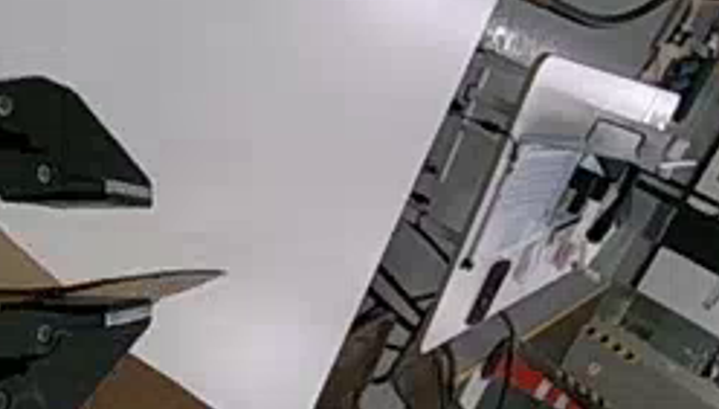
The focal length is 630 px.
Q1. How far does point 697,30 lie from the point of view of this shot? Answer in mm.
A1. Estimated at 4326 mm.

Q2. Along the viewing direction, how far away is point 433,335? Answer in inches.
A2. About 47.9 in from the camera.

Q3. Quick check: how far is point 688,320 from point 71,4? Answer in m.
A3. I get 10.526 m.

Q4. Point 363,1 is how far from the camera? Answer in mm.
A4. Around 423 mm.

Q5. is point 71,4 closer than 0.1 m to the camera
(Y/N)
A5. N

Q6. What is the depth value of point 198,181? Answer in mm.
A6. Depth: 393 mm.

